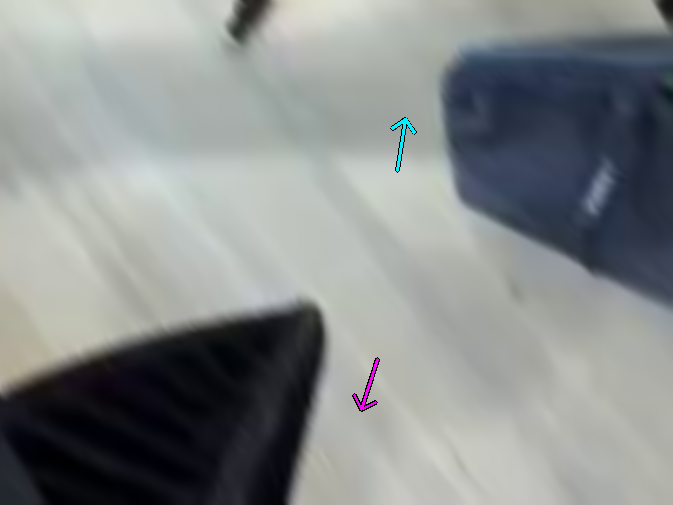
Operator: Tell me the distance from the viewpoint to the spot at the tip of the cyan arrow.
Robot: Depth: 21.9 inches.
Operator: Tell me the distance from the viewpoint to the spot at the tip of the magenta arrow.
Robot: The depth is 20.6 inches.
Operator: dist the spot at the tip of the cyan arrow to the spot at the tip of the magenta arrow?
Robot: Around 5.2 inches.
